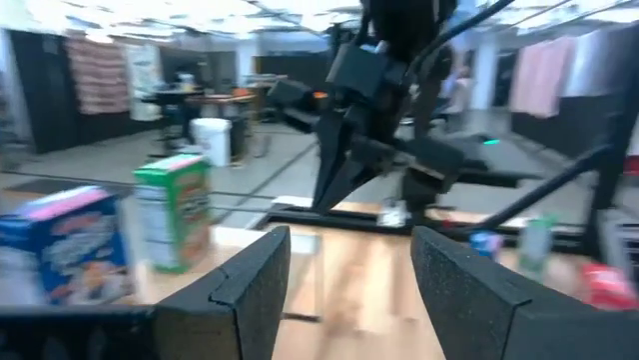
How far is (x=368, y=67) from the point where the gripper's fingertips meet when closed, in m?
0.17

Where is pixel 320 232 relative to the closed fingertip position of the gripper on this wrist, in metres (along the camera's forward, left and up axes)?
(0.674, 0.013, -0.100)

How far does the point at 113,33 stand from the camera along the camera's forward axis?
484.1 cm

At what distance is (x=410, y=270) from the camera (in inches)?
24.87

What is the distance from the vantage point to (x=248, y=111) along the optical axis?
529.0 cm

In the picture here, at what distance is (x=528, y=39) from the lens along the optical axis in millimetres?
4326

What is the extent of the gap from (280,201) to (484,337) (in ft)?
2.92

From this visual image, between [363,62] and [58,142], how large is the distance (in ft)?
18.96

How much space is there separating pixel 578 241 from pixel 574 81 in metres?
4.22

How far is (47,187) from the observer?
11.025 feet

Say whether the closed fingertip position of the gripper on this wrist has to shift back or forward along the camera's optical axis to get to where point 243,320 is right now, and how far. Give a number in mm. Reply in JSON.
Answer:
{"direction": "back", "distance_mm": 47}

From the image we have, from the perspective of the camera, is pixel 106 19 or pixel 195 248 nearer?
pixel 195 248

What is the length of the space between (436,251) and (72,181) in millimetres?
4457

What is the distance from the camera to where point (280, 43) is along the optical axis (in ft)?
16.82

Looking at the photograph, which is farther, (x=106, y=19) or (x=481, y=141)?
(x=106, y=19)

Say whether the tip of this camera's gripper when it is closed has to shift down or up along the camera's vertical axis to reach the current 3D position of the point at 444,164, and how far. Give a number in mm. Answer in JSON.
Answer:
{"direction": "up", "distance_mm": 34}

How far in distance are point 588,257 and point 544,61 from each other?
14.514 ft

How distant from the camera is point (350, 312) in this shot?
521mm

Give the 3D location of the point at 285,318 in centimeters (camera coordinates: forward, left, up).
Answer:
(50.8, 5.9, -21.3)

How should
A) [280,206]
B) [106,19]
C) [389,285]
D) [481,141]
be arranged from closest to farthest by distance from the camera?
1. [389,285]
2. [280,206]
3. [481,141]
4. [106,19]

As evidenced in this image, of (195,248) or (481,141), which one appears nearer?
(195,248)

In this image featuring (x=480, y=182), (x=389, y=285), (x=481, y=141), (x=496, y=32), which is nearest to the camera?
(x=389, y=285)

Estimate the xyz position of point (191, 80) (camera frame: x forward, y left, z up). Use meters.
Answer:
(4.363, 1.775, 1.389)

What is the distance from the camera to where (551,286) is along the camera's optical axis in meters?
0.59

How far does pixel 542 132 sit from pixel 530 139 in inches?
7.41

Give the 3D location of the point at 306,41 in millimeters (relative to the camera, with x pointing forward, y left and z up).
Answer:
(5125, 258, 2247)

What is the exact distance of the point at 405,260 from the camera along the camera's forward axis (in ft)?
2.19
